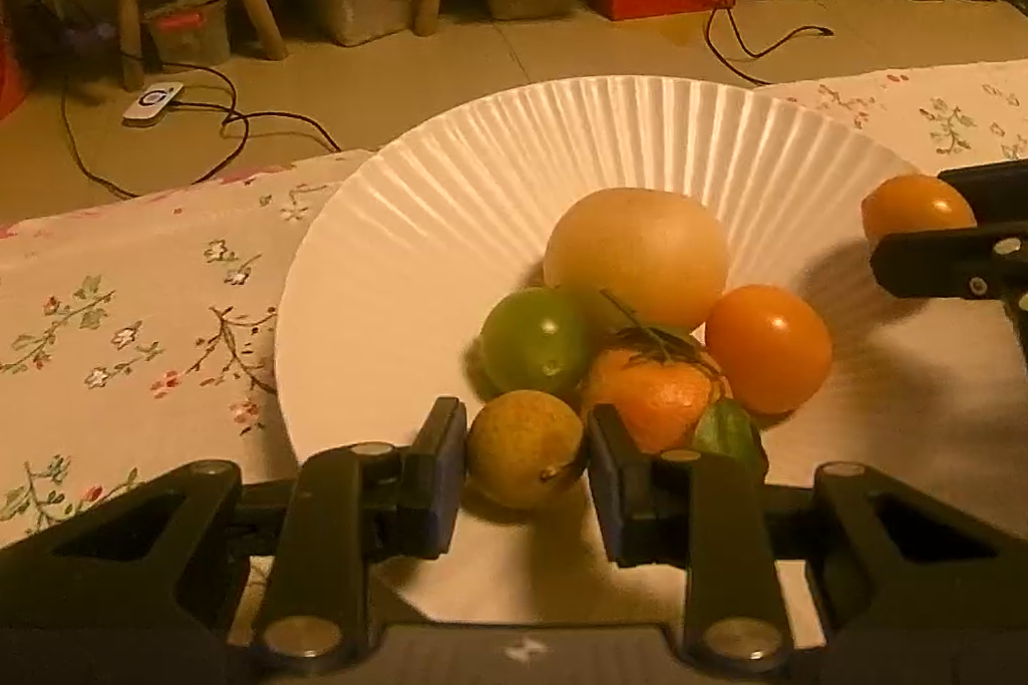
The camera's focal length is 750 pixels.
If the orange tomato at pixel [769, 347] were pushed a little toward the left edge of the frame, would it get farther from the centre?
no

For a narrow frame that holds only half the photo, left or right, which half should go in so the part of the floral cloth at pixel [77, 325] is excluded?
right

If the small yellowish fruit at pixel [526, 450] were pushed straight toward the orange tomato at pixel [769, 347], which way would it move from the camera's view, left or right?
right

